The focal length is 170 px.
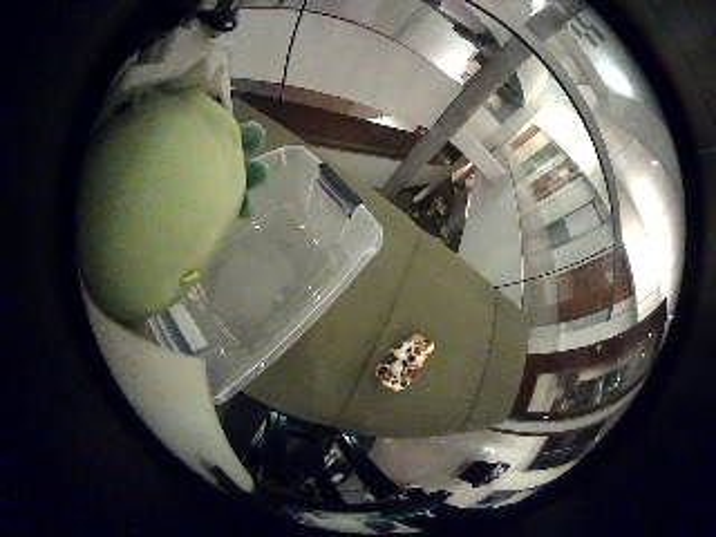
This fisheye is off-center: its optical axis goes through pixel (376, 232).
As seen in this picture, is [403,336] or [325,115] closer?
[403,336]

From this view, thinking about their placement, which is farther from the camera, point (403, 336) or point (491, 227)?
point (491, 227)

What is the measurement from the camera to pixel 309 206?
437mm

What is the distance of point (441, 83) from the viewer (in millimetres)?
3121

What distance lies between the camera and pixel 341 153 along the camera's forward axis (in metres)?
4.38

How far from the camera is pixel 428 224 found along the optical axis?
19.692ft

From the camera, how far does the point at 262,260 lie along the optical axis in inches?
14.51

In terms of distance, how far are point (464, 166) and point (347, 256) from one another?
22.993ft

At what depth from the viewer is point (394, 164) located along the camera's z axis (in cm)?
522.4

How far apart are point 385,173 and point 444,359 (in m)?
5.58

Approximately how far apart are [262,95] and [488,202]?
19.735 feet

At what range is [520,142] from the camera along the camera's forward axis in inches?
182.37

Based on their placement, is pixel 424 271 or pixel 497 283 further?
pixel 497 283

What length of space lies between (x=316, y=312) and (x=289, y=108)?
15.205 ft

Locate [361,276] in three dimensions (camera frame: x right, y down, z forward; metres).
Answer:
(-0.052, 0.144, 0.480)

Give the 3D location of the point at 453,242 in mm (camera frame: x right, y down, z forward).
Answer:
(2305, 483, 4946)

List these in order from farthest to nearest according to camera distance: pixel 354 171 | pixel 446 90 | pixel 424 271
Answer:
pixel 354 171, pixel 446 90, pixel 424 271

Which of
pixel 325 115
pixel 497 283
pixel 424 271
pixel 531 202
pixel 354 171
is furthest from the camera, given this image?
pixel 354 171

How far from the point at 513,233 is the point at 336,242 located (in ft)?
11.74

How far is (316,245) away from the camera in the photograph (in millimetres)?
455

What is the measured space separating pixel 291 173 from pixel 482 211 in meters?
4.84

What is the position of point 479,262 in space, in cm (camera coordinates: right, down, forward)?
(205.8, 72.8, 305.8)

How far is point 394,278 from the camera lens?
0.53 meters
